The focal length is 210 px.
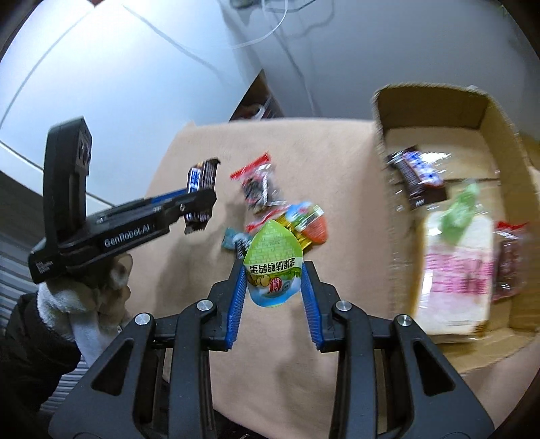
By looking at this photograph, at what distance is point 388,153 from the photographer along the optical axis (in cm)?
19.7

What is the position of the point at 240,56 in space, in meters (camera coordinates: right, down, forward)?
(-0.098, -0.494, 0.511)

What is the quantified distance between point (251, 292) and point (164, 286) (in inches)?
9.21

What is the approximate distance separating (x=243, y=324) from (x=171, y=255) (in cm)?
15.8

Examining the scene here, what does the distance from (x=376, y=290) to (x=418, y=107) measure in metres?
0.20

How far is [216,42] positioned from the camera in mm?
419

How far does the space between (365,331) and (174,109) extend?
20.09 inches

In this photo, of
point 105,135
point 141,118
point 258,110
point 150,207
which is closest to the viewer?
point 150,207

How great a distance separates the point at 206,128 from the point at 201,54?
257mm

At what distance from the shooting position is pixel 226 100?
0.53 m

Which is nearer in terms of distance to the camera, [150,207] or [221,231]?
[150,207]

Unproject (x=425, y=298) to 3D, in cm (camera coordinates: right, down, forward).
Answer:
(11.0, 6.0, 10.9)

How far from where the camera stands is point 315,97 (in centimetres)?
67.3

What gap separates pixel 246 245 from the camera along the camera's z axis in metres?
0.23

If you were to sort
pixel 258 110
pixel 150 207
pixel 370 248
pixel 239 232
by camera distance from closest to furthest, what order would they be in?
pixel 150 207, pixel 370 248, pixel 239 232, pixel 258 110

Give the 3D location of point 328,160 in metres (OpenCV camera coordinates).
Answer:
(0.067, -0.063, 0.234)

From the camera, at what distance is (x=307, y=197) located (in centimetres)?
23.0

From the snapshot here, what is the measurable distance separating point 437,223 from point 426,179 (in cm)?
3.8

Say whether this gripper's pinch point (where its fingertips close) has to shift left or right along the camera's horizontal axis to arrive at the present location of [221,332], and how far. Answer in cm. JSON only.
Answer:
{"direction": "left", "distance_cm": 2.0}

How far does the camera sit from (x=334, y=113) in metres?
0.72

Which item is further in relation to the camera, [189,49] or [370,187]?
[189,49]

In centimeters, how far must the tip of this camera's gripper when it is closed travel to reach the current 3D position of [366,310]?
10.8

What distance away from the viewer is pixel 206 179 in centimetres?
19.6

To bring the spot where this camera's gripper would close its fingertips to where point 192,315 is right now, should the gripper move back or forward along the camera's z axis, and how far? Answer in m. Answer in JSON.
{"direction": "back", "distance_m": 0.059}

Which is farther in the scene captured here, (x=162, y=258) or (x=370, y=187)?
(x=162, y=258)

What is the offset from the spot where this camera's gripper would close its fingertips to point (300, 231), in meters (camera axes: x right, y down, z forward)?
(0.026, -0.020, 0.070)

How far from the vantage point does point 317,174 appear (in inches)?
9.21
